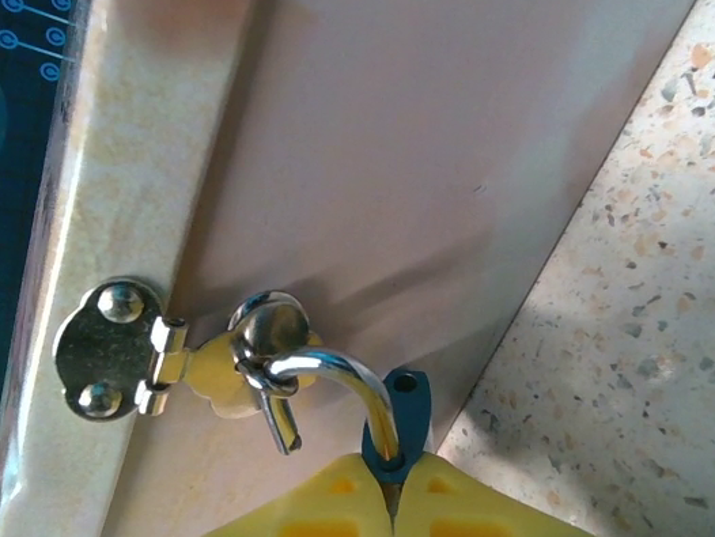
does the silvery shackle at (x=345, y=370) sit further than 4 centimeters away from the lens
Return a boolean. true
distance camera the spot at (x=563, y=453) 9.6 centimeters.
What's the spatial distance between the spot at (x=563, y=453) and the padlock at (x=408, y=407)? Somewhere around 3.2 centimeters.
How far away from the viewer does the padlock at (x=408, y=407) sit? The padlock at (x=408, y=407) sits about 9.3 centimeters away.
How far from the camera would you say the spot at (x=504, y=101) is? The depth is 8.5 centimeters.
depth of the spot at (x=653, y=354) Somewhere near 8.5 centimeters.
